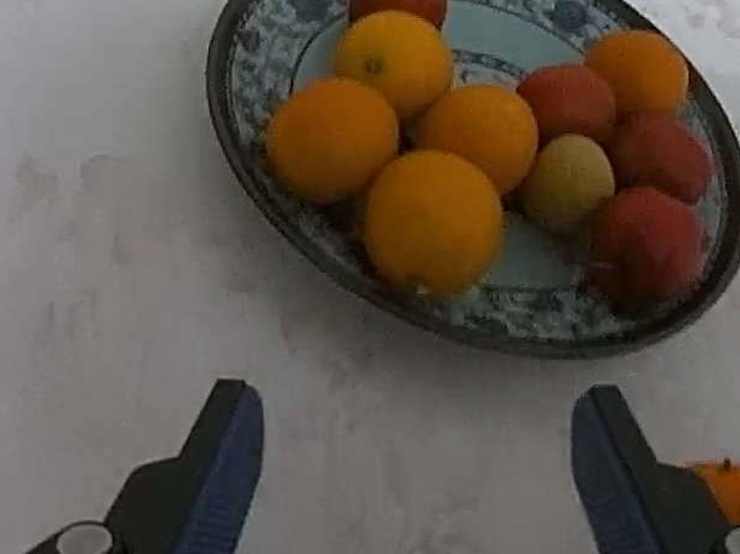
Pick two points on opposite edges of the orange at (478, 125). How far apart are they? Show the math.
Actual size ≈ 3.0 cm
Endpoints: (437, 101), (534, 158)
Apparent size = √((534 − 437)² + (158 − 101)²) = 113 px
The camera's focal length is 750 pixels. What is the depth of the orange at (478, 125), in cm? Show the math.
Distance = focal length × actual size ÷ apparent size = 750 × 3.0 ÷ 113 = 19.9 cm
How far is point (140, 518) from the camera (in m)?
0.080
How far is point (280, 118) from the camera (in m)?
0.177
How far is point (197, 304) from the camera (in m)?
0.174
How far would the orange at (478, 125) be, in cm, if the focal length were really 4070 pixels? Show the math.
Distance = focal length × actual size ÷ apparent size = 4070 × 3.0 ÷ 113 = 108.1 cm
